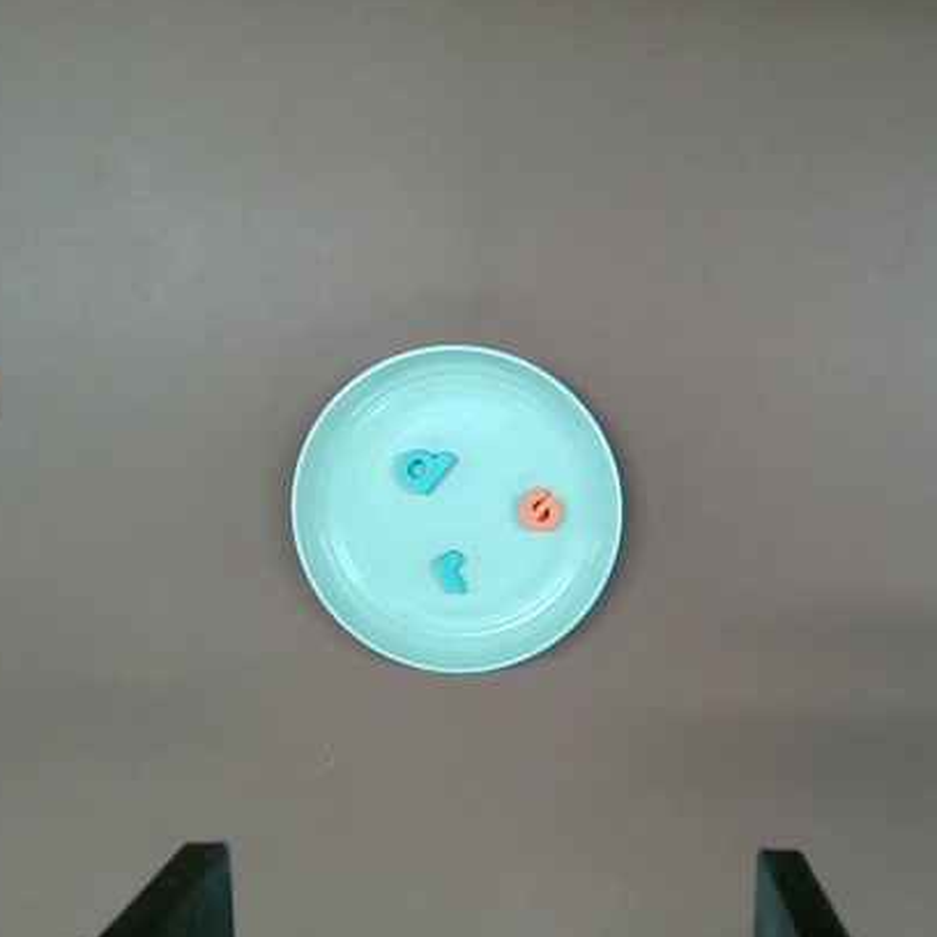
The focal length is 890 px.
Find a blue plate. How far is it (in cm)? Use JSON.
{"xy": [424, 558], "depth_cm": 55.9}
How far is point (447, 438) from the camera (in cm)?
54.6
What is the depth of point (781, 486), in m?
0.56
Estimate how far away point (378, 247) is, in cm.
53.4
